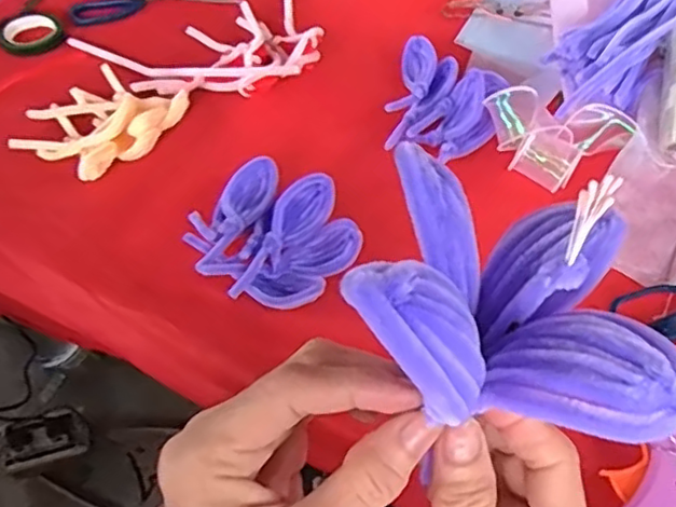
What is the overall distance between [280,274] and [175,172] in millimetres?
154

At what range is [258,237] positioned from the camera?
0.520m

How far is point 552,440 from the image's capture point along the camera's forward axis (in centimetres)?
21.9

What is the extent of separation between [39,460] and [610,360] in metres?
0.966

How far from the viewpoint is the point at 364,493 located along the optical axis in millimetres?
209

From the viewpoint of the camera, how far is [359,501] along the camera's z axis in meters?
0.210

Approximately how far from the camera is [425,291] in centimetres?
16.1

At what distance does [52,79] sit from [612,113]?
1.703 ft

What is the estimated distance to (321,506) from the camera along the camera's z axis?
212 millimetres

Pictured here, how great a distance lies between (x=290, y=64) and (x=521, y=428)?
45.4cm

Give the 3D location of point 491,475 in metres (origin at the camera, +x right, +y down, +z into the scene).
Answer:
(0.051, 0.072, 0.216)

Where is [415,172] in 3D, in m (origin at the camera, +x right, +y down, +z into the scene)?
(0.024, -0.024, 0.195)

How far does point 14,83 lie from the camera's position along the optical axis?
0.677m

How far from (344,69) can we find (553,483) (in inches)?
19.74

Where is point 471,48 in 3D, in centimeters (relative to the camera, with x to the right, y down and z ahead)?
(13.2, -20.0, 62.9)

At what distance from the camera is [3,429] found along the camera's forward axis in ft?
3.234

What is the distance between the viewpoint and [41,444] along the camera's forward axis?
98.3 centimetres
